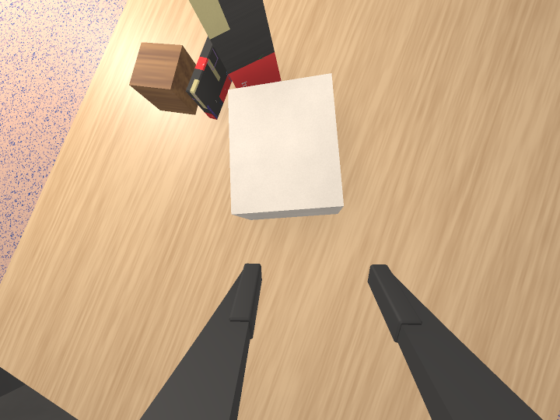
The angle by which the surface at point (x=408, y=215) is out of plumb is 90 deg.
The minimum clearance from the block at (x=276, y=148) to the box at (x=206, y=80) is 1 inch.
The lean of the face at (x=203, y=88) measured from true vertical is 0 deg.
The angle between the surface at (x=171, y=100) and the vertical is 0 deg.
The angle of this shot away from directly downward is 12 deg.
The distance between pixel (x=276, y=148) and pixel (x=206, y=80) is 3 inches.
